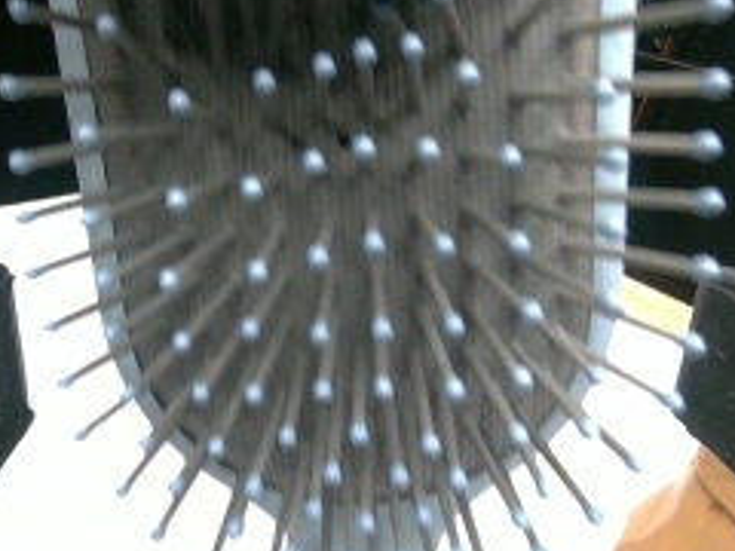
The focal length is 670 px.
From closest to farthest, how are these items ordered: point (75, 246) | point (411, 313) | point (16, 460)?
point (411, 313)
point (16, 460)
point (75, 246)

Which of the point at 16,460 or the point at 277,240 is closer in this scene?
the point at 277,240

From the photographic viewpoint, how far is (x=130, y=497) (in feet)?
0.768

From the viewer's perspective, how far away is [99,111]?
8.6 cm

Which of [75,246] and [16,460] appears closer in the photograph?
[16,460]

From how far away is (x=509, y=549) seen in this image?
0.833 ft

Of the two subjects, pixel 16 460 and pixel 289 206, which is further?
pixel 16 460

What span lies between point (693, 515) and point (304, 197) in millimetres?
190

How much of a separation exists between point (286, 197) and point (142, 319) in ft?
0.087

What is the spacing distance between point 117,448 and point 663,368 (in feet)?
0.964

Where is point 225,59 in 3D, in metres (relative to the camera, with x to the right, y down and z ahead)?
(-0.018, -0.027, 0.081)

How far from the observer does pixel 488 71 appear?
0.273 feet

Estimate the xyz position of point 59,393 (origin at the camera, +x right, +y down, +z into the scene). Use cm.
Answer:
(-13.1, 5.0, 27.1)

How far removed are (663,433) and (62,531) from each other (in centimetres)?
27.6

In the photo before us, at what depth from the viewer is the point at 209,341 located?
85 mm

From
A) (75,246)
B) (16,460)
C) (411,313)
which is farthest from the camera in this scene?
(75,246)

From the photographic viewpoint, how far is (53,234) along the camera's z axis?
383 mm

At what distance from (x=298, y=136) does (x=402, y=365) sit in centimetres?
3.1

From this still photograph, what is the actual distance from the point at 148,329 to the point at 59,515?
0.557 feet

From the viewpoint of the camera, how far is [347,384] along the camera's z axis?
79mm

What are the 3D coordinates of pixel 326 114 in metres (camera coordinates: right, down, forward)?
(-0.005, -0.020, 0.083)

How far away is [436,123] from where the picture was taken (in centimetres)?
8.4

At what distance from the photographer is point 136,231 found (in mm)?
88
